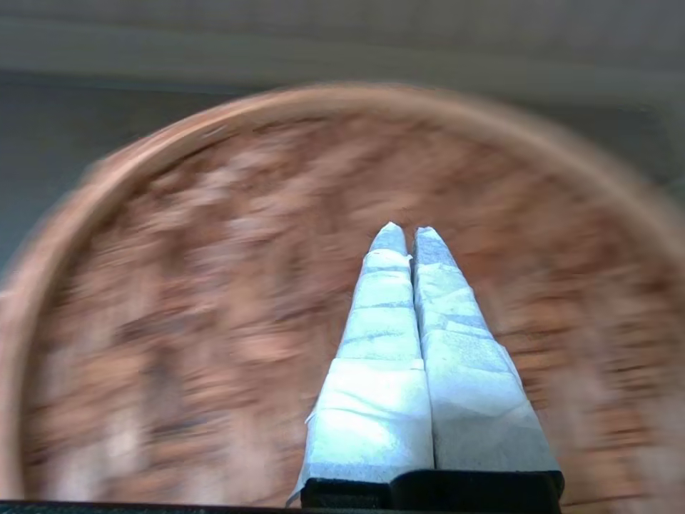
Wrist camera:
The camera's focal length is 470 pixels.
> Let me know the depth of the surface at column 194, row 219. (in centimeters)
It's about 20.3 cm away.
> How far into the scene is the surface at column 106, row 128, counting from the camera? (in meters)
0.580 m from the camera.
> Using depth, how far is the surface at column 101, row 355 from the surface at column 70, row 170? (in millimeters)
About 466 mm apart.
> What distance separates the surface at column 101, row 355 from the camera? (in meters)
About 0.167 m from the camera.
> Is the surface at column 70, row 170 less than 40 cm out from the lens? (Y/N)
N
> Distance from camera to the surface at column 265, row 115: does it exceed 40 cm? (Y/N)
N
